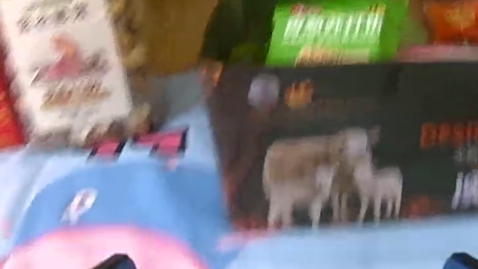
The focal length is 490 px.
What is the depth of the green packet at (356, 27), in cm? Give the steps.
Physical size ≈ 6.5 cm
Endpoints: (271, 31), (405, 26)
Apparent size = √((405 − 271)² + (31 − 26)²) = 134 px
Distance from the camera = focal length × physical size ÷ apparent size = 490 × 6.5 ÷ 134 = 23.8 cm
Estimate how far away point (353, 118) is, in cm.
18.2
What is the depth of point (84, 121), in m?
0.269
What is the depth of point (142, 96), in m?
0.281
